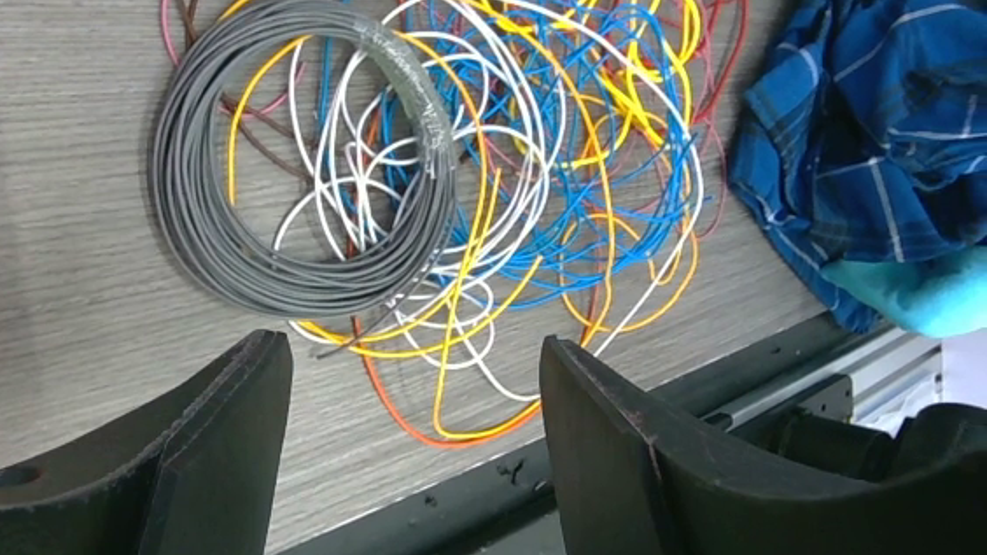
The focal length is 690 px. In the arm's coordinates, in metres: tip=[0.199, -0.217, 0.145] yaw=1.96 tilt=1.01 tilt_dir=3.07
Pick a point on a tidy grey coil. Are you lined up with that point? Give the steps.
Tidy grey coil: at (217, 219)
Going straight down, the gripper lands at: (211, 310)
Error right in the picture ~ -0.002 m
Error up in the picture ~ 0.033 m
Picture right, in the arm's axes = (cos(yaw), sin(yaw)) = (cos(1.96), sin(1.96)) = (-0.379, 0.925)
Picture up, in the arm's axes = (-sin(yaw), cos(yaw)) = (-0.925, -0.379)
Move = error right * picture right + error up * picture up = -0.002 * (-0.379, 0.925) + 0.033 * (-0.925, -0.379) = (-0.030, -0.014) m
Target = tip + move = (0.199, -0.217) + (-0.030, -0.014) = (0.169, -0.231) m
Distance to move = sqrt((-0.030)**2 + (-0.014)**2) = 0.033 m
Lined up (within 0.02 m)? 0.033 >= 0.02, so no
